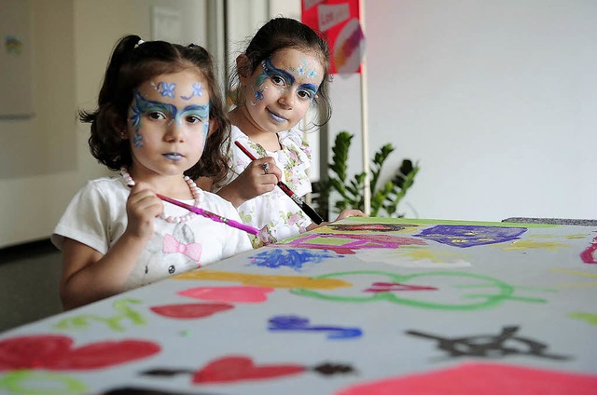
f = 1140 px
So how far away from us is the paintbrush at pixel column 210, row 215 in this picture? Report lengths in feet.
5.1 ft.

From where this photo was taken, how far away is the pink beaded necklace? Report lengths in feet.
5.4 ft.

